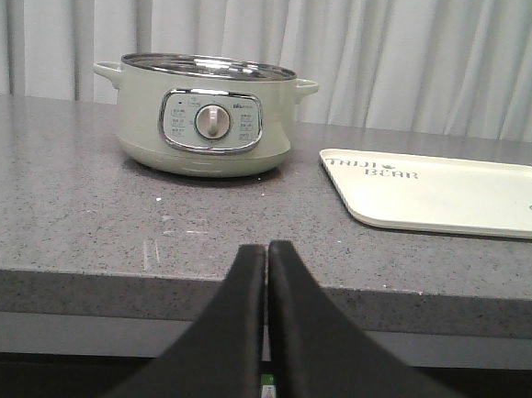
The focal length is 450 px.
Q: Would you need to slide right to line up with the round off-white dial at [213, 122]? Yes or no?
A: no
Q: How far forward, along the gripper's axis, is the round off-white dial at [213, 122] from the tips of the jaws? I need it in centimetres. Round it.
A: 39
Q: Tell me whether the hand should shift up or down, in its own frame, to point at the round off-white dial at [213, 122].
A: down
